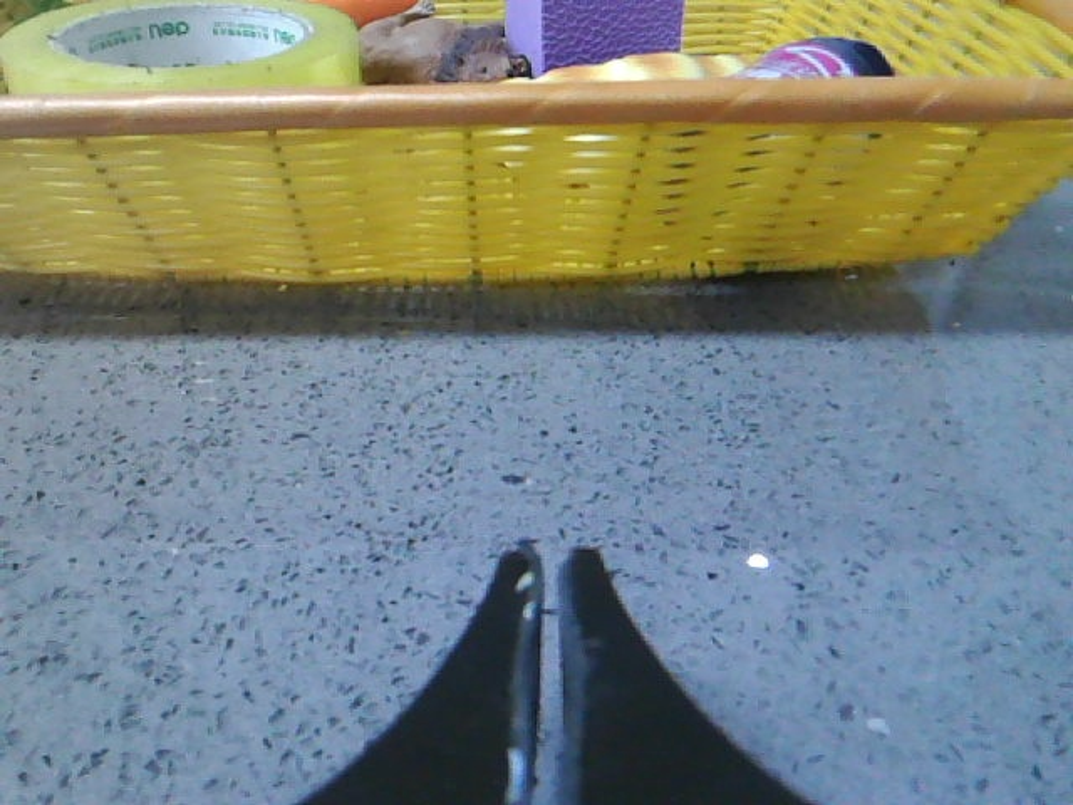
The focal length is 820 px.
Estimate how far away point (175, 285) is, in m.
0.257
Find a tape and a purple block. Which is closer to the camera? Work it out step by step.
Tape: pixel (103, 46), depth ≈ 29.1 cm
Purple block: pixel (554, 32), depth ≈ 32.0 cm
Depths: 29.1 < 32.0
Answer: tape
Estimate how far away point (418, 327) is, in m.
0.244
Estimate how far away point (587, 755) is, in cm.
6.9
